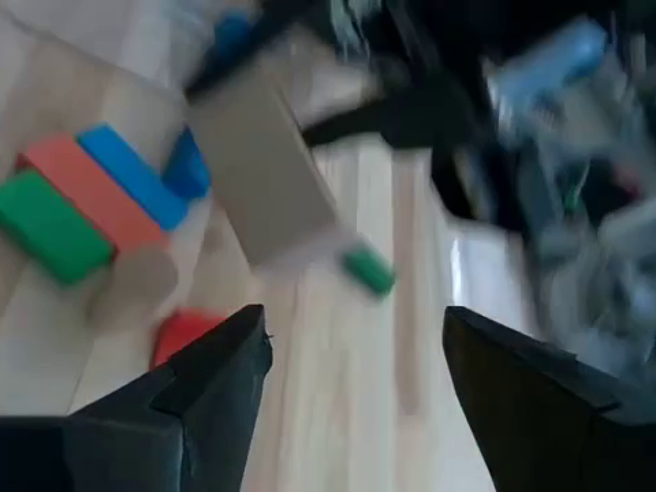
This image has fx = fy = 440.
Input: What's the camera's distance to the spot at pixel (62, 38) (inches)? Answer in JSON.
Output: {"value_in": 11.5}
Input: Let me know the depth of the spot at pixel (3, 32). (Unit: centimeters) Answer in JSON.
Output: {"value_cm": 27.1}
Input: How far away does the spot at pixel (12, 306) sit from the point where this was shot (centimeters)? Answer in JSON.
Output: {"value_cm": 21.7}
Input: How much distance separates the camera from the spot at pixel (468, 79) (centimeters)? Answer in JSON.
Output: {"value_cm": 15.7}
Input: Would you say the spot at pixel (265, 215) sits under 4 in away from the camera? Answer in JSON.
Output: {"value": false}
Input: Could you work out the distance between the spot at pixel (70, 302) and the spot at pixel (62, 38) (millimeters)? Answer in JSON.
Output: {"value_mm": 185}
